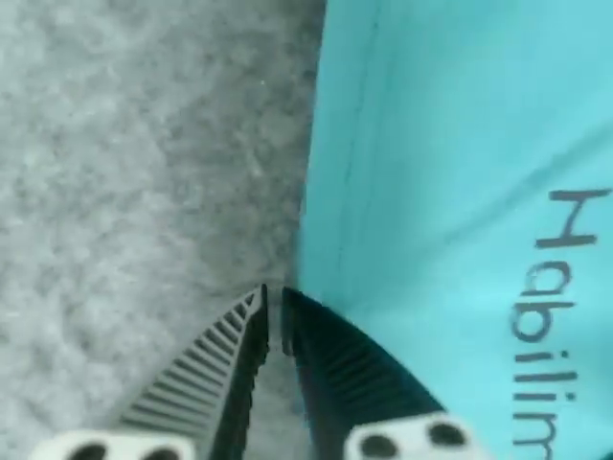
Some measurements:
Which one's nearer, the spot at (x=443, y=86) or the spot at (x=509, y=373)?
The spot at (x=443, y=86).

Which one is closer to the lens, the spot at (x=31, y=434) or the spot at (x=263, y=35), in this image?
The spot at (x=263, y=35).

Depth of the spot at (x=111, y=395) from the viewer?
0.133m.

